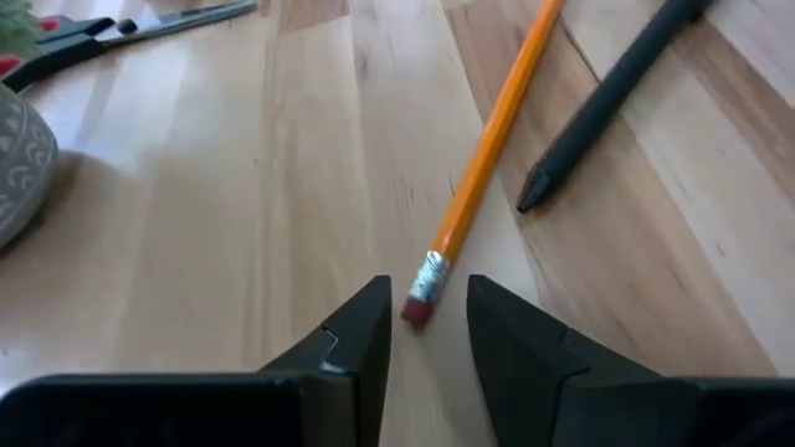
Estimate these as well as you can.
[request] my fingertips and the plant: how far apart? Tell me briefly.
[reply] 174mm away.
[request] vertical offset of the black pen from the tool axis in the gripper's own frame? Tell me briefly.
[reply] Target offset 43mm up.
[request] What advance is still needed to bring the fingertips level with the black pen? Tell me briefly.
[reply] The black pen: 34mm.
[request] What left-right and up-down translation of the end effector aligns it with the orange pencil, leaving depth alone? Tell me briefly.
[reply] That's 3mm right and 9mm up.
